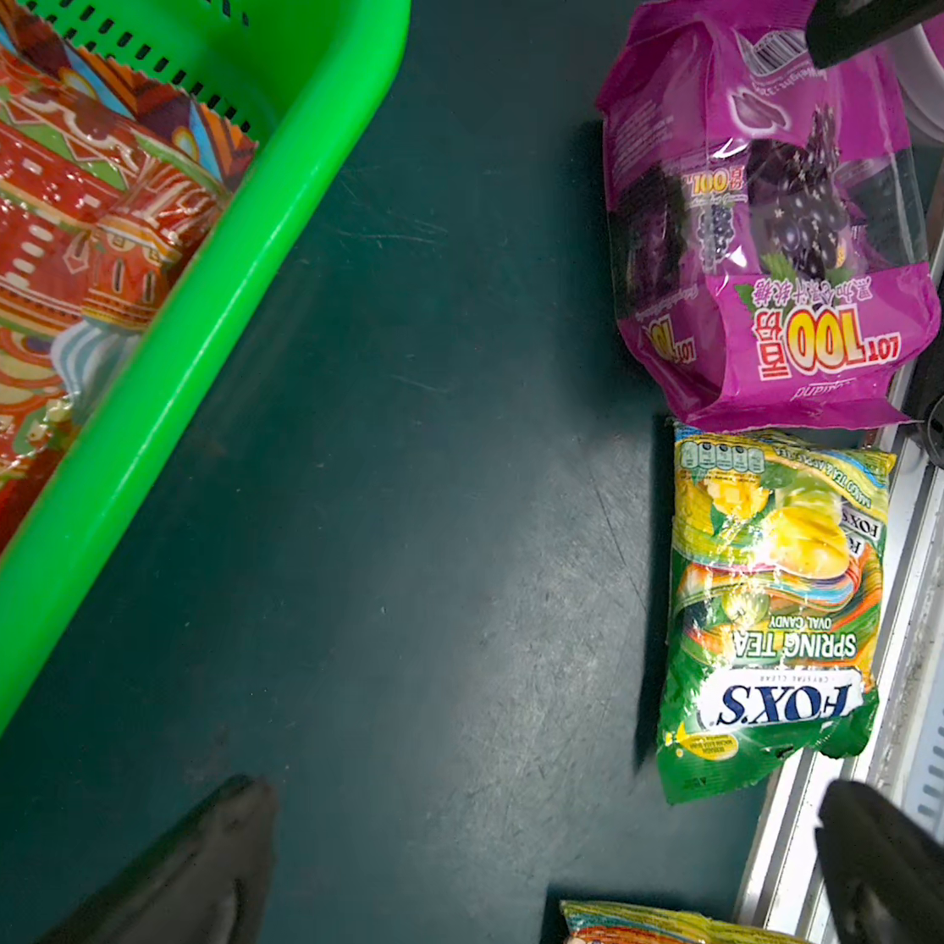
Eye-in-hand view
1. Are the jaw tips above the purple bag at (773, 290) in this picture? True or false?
false
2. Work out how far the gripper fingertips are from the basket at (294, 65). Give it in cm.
23.7 cm
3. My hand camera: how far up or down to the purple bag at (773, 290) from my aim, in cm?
up by 5.3 cm
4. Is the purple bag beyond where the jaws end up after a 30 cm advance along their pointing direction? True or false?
false
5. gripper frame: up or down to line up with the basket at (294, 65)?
up
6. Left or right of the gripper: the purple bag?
right
